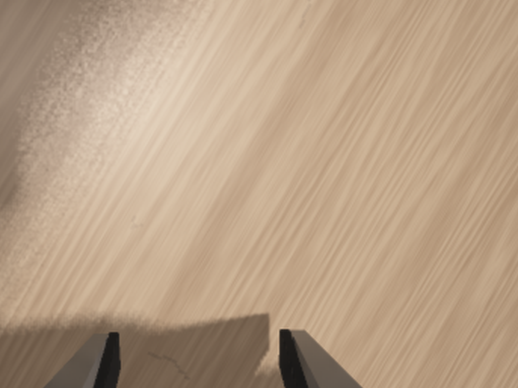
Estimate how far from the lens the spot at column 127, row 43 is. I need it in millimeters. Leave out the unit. 119
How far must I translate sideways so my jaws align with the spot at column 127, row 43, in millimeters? left by 14
